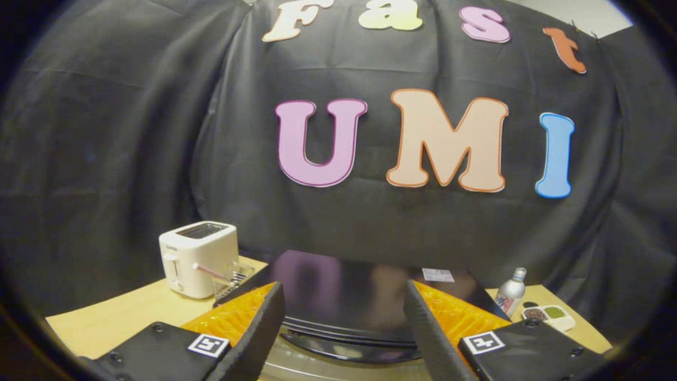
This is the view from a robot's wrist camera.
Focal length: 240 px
From the camera's viewpoint, the closer of the small pale label at (438, 274) and the spot at (403, 131) is the small pale label at (438, 274).
In the comparison between the spot at (445, 313) and the spot at (459, 192), the closer to the camera is the spot at (445, 313).
The small pale label at (438, 274) and the spot at (390, 240) are 12.5 inches apart.
As the crow flies, the spot at (407, 122) to the spot at (418, 139) is 2.5 inches.
The distance between the camera and the spot at (390, 240) comes out to 26.1 inches.
